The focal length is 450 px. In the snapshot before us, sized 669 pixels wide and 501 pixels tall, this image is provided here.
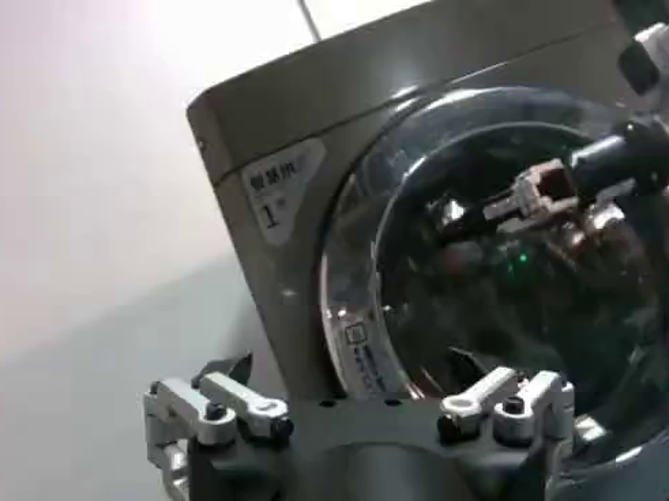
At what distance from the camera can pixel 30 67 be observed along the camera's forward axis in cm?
142.0

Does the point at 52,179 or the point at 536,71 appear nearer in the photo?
the point at 536,71

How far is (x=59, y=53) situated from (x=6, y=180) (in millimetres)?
450

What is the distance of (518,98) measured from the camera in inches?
22.62

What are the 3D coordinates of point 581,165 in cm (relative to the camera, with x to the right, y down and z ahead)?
(20.0, -6.9, 36.3)

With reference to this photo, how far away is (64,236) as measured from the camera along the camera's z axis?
1.296 m

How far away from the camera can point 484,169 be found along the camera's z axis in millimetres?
592

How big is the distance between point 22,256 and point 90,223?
0.668ft

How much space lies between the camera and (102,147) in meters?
1.374

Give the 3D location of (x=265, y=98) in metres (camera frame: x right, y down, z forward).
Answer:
(-0.099, -0.216, 0.641)

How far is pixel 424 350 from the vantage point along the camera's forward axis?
571mm

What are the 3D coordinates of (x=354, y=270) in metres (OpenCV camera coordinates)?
(0.025, 0.025, 0.557)

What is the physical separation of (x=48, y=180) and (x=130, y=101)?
1.134ft

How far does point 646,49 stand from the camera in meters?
0.361

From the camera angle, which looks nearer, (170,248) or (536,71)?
(536,71)

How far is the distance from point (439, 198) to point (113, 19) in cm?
143.1

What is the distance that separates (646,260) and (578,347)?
0.142 metres

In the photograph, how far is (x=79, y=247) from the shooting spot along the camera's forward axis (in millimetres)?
1292

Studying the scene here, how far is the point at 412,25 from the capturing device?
2.174 ft

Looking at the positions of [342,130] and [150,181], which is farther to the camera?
[150,181]

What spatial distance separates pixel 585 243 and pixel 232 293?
96.3 cm
